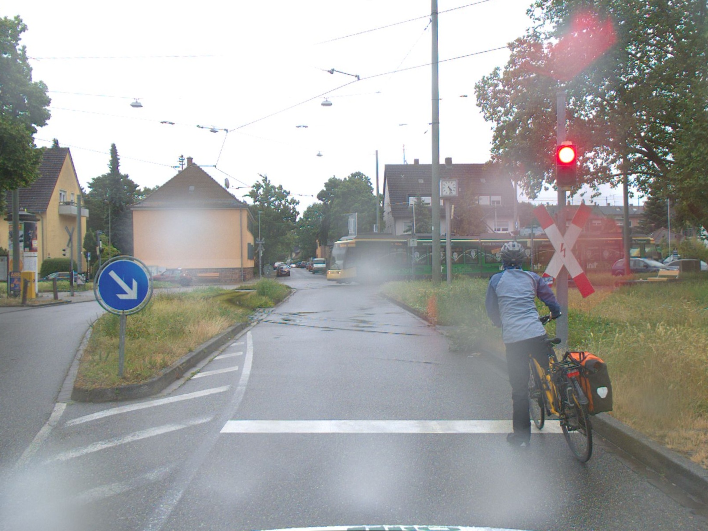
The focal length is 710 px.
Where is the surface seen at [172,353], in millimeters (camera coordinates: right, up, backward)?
(-2724, -1267, -10796)

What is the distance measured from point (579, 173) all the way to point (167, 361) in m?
32.0

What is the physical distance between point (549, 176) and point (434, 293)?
20.1 m

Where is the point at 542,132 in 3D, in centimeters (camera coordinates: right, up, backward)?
(935, 625, -3519)

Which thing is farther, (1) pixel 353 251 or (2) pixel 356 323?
(1) pixel 353 251

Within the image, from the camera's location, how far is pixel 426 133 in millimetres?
27832

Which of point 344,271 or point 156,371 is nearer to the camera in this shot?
point 156,371

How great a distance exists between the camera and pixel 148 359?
1023cm

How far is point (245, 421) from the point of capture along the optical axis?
875cm

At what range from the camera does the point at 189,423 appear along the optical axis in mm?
8610

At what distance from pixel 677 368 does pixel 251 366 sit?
5.83 metres

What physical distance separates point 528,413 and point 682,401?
1720mm

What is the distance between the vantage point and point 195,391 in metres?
8.68

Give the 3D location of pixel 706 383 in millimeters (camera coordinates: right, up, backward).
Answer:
(3404, -1085, -6837)

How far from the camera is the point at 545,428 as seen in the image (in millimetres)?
5482

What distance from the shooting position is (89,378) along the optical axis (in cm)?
843

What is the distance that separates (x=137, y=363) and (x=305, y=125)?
15.2 metres

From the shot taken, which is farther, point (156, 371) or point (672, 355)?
point (156, 371)

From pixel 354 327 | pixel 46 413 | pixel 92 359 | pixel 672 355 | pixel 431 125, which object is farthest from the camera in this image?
pixel 431 125

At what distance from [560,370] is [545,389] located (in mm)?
329

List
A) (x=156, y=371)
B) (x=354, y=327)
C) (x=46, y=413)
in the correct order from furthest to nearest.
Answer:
(x=354, y=327) > (x=156, y=371) > (x=46, y=413)

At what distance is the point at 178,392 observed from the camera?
861cm

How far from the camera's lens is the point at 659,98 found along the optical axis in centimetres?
3046
